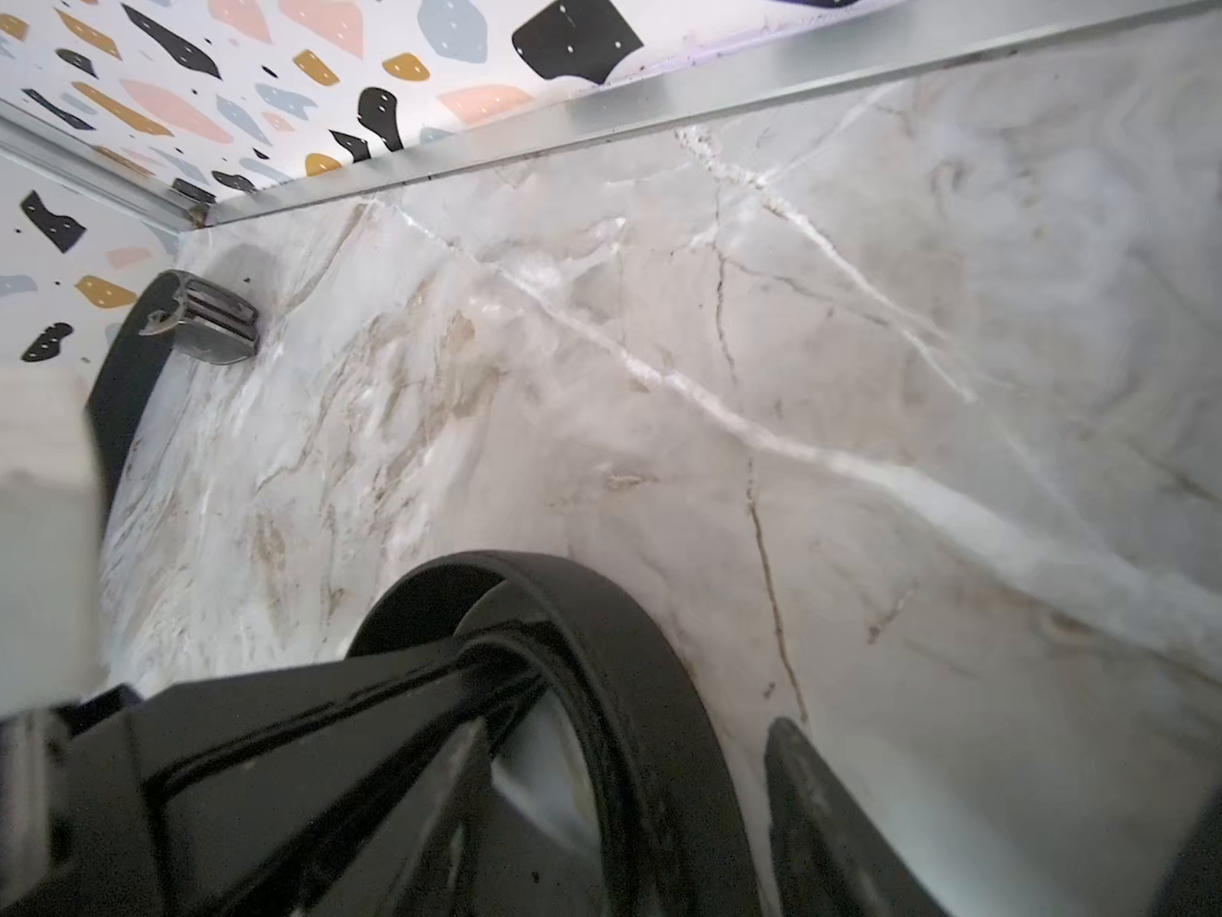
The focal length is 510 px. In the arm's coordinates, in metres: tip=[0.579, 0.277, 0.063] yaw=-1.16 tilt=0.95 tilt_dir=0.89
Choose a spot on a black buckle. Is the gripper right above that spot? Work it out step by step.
Black buckle: pixel (210, 320)
Where the gripper would land: (696, 732)
Error right in the picture ≈ -0.305 m
Error up in the picture ≈ 0.192 m
Picture right, in the arm's axes = (cos(yaw), sin(yaw)) = (cos(-1.16), sin(-1.16)) = (0.399, -0.917)
Picture up, in the arm's axes = (-sin(yaw), cos(yaw)) = (0.917, 0.399)
Move = error right · picture right + error up · picture up = -0.305 · (0.399, -0.917) + 0.192 · (0.917, 0.399) = (0.054, 0.356) m
New position = tip + move = (0.579, 0.277) + (0.054, 0.356) = (0.633, 0.633) m
Length of the move = √(0.054² + 0.356²) = 0.360 m
Lined up (within 0.02 m)? 0.360 ≥ 0.02, so no
